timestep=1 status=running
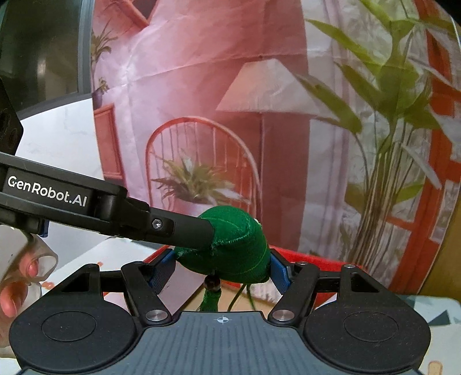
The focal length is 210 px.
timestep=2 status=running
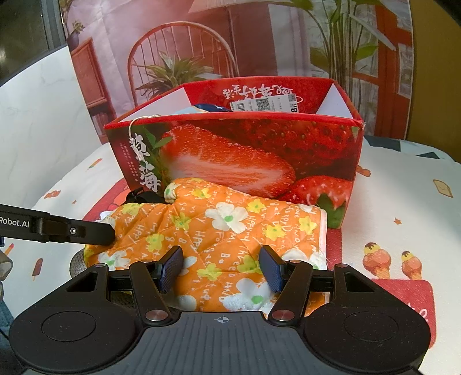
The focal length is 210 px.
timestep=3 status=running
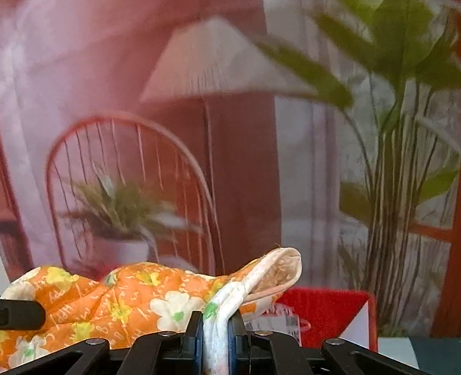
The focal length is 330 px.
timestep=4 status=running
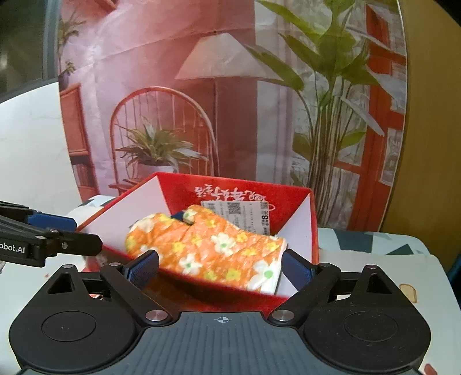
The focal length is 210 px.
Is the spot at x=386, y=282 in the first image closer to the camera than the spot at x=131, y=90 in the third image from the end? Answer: yes
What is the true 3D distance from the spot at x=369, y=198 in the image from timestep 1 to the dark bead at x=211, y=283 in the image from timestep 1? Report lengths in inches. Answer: 16.9 inches
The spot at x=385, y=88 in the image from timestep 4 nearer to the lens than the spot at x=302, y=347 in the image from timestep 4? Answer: no
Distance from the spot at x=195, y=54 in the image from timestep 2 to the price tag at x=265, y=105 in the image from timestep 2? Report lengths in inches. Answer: 13.5 inches
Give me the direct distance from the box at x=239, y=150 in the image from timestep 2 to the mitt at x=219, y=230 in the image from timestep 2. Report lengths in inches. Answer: 3.4 inches
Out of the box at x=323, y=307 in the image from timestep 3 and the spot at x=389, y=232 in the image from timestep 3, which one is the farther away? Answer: the spot at x=389, y=232 in the image from timestep 3
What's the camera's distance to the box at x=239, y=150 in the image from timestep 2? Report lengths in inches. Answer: 8.0 inches
